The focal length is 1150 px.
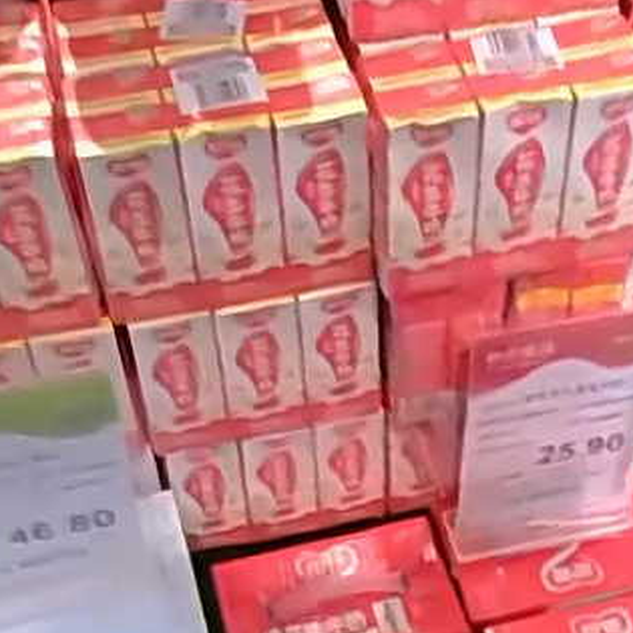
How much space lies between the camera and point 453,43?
0.708 metres

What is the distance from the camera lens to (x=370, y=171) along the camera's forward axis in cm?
69.0

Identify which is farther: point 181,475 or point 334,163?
point 181,475

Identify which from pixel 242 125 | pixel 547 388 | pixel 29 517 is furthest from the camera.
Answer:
pixel 547 388

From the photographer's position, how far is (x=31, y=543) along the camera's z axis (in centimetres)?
74.9

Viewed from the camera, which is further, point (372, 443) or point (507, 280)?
point (372, 443)

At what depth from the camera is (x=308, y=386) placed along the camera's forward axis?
2.643 feet

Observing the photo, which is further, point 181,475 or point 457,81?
point 181,475

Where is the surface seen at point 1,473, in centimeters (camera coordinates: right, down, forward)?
(-19.1, 9.5, 69.2)

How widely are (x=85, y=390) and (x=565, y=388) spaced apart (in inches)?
13.68

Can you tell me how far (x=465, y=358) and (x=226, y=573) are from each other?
259mm

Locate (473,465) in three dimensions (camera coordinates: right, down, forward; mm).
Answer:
(117, 111, 843)

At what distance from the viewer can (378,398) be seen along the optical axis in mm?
827

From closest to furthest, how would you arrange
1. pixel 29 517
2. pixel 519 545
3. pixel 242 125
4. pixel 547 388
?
pixel 242 125, pixel 29 517, pixel 547 388, pixel 519 545

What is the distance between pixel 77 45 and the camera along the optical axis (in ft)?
2.344

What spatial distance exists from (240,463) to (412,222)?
25.3 cm

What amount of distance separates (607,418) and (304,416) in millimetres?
228

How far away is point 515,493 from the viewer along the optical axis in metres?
0.873

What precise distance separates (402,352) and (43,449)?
256 millimetres

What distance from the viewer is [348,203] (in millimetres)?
703

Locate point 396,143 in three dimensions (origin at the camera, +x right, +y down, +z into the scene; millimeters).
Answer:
(46, -97, 662)

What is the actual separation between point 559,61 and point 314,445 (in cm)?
33.4

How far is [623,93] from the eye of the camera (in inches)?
26.64
